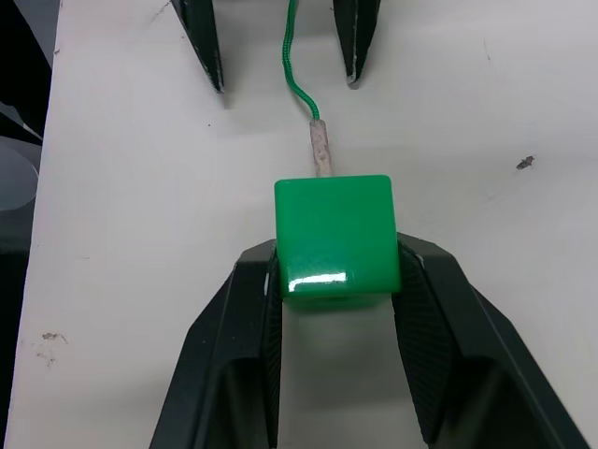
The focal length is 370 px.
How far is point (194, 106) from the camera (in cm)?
13.0
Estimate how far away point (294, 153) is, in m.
0.120
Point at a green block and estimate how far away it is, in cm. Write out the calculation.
Location: (337, 248)
Endpoints: (276, 246), (396, 237)
Size in the image = √((396 - 276)² + (246 - 237)²) = 120 px
Actual size ≈ 2.7 cm
Distance = focal length × actual size / size in the image = 370 × 2.7 / 120 = 8.3 cm
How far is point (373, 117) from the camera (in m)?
0.124
